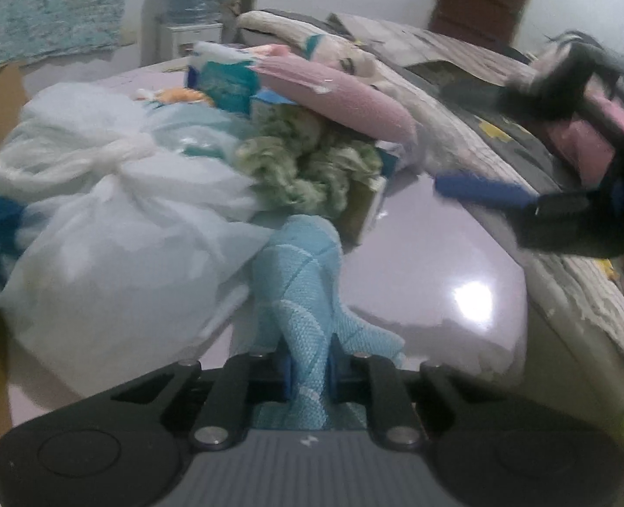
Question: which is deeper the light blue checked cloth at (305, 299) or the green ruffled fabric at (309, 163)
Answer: green ruffled fabric

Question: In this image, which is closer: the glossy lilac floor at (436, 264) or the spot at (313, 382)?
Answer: spot at (313, 382)

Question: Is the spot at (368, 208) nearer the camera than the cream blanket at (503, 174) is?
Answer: Yes.

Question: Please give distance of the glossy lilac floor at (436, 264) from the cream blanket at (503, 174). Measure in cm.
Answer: 15.0

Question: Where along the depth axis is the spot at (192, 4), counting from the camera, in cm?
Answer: 114.4

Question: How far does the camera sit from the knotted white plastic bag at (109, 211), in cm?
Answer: 11.8

